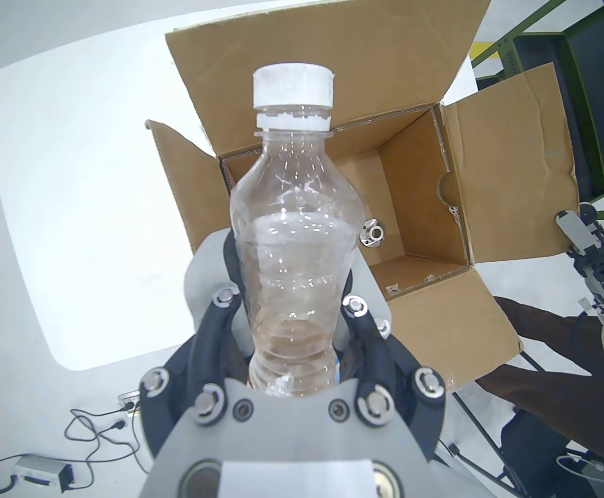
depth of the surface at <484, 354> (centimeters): 26.5
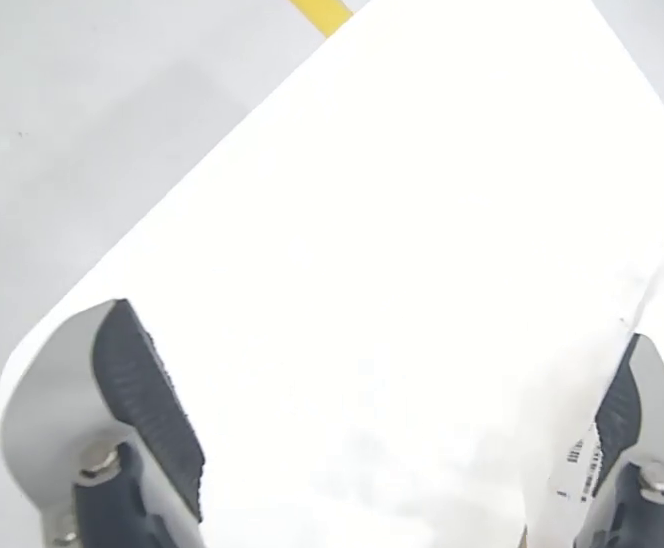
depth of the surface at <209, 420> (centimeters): 26.6
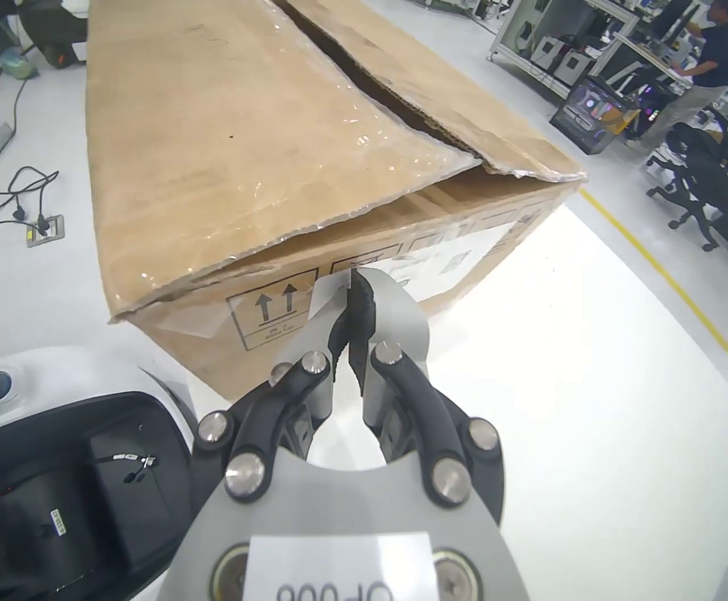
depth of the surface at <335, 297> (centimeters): 12.3
